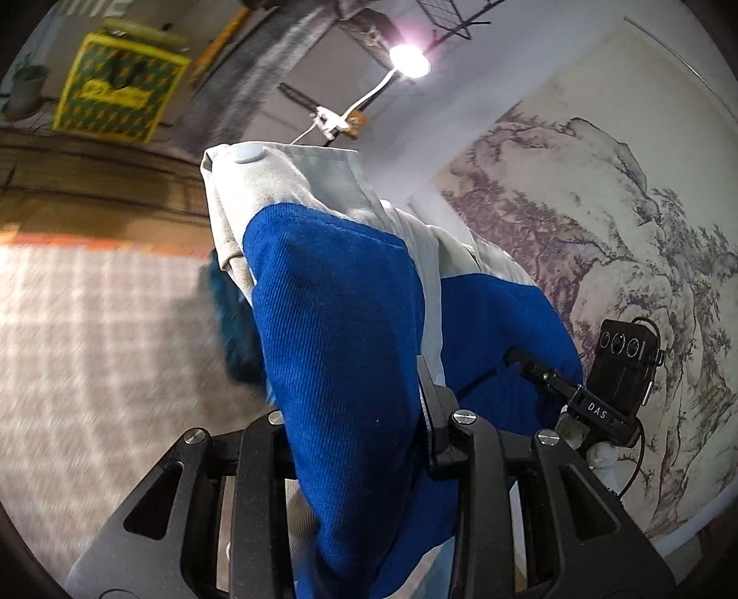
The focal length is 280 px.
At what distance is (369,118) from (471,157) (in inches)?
25.82

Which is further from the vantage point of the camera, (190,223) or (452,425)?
(190,223)

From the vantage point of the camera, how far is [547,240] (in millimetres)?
891

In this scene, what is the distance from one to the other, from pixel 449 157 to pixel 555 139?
478 mm

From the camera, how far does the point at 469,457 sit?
6.2 centimetres

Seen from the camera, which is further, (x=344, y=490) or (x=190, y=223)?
(x=190, y=223)

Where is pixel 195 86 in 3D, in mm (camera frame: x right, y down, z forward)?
(-456, -536, 482)

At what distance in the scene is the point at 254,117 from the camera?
630 mm

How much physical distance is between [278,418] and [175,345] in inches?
12.08

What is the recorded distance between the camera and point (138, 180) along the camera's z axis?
73.1cm

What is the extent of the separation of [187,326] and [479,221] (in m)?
1.03

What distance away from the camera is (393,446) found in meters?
0.07

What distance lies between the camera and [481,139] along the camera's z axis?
3.351ft

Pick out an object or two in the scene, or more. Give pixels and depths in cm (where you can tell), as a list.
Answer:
- landscape mural [599,221]: 76.9 cm
- large jacket [337,323]
- white snap button [248,153]
- checked rug [92,332]

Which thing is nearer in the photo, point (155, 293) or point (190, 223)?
point (155, 293)

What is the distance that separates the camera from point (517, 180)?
3.106 ft

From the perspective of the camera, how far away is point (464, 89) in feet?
3.47

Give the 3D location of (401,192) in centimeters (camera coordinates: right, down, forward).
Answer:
(13.9, -46.0, 123.7)
